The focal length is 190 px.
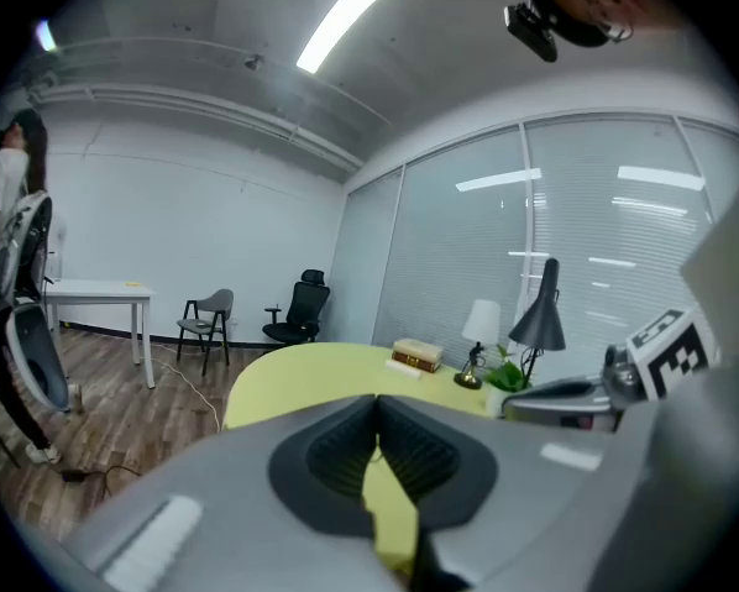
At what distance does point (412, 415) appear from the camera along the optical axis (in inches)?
2.96

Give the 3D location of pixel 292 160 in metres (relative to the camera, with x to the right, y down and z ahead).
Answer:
(-1.082, -1.917, 2.183)

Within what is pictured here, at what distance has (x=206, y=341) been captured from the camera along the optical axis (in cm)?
182.6

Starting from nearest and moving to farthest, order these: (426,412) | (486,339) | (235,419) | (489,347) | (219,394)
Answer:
(426,412) → (235,419) → (486,339) → (489,347) → (219,394)

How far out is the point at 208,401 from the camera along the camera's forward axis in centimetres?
104.9

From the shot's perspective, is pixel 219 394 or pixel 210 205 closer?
pixel 219 394

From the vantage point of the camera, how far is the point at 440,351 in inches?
33.74

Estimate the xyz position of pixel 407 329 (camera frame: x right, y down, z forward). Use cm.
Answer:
(28.4, 25.2, 137.4)

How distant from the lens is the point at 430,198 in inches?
53.55

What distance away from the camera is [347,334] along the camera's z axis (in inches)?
78.45

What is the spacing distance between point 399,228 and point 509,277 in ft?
3.330

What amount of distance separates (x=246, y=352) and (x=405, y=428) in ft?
8.652

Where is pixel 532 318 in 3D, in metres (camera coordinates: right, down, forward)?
(0.380, 0.050, 0.353)

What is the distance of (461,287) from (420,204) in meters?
0.801

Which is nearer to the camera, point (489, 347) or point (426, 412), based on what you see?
point (426, 412)

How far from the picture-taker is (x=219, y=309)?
162.1cm

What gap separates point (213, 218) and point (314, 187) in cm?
141.6

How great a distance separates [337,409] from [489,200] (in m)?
1.357

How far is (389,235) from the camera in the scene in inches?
66.43

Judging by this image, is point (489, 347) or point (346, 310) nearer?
point (489, 347)

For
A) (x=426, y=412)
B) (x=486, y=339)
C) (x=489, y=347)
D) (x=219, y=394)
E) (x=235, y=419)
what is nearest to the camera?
(x=426, y=412)

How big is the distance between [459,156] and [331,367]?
1.680 metres

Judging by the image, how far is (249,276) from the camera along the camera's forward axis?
6.923ft
